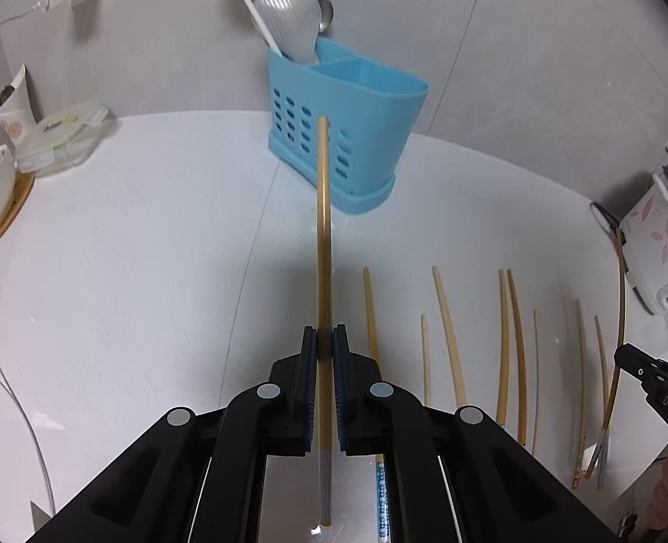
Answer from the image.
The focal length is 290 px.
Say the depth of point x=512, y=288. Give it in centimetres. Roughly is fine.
Roughly 27 centimetres from the viewpoint.

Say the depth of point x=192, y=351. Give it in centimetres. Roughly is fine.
Roughly 20 centimetres from the viewpoint.

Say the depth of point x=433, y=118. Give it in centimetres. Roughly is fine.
Roughly 36 centimetres from the viewpoint.

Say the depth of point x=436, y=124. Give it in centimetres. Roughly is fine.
Roughly 36 centimetres from the viewpoint.

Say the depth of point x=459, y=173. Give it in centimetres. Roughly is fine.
Roughly 36 centimetres from the viewpoint.

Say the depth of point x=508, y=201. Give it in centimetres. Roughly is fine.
Roughly 35 centimetres from the viewpoint.

